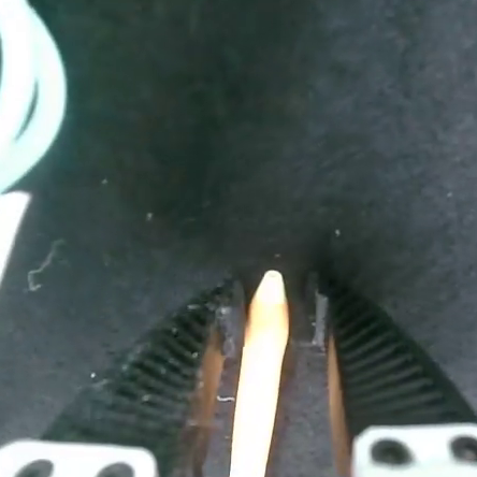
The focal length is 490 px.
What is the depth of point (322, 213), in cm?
11.0
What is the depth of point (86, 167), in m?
0.109
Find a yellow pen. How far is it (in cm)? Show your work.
Position in the image: (256, 396)
Edges: (239, 379), (279, 385)
Span in the image = sqrt((279 - 239)^2 + (385 - 379)^2) = 40 px
Real span ≈ 1.1 cm
Distance = focal length * real span / span in the image = 490 * 1.1 / 40 = 13.5 cm
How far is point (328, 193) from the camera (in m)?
0.108
